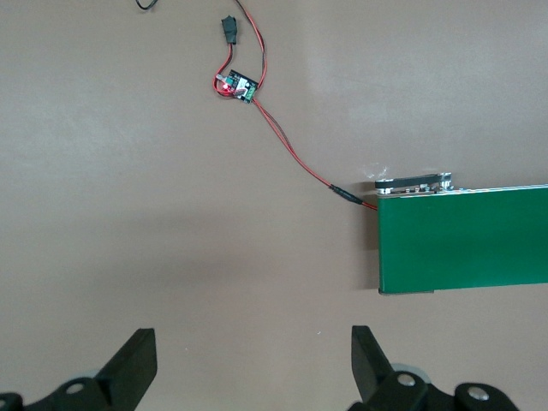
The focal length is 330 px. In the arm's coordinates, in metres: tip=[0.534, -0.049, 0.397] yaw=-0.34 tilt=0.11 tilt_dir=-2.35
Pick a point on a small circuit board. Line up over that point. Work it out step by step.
Small circuit board: pixel (244, 87)
Where the gripper would land: (282, 200)
Error right in the picture: about -0.056 m
Error up in the picture: about 0.183 m
Picture right, in the arm's axes = (cos(yaw), sin(yaw)) = (cos(-0.34), sin(-0.34)) = (0.943, -0.333)
Picture up, in the arm's axes = (-sin(yaw), cos(yaw)) = (0.333, 0.943)
Move = error right * picture right + error up * picture up = -0.056 * (0.943, -0.333) + 0.183 * (0.333, 0.943) = (0.008, 0.191) m
New position = tip + move = (0.534, -0.049) + (0.008, 0.191) = (0.542, 0.142) m
Distance to move = sqrt(0.008^2 + 0.191^2) = 0.191 m
Lined up already (within 0.02 m)? 0.191 >= 0.02, so no
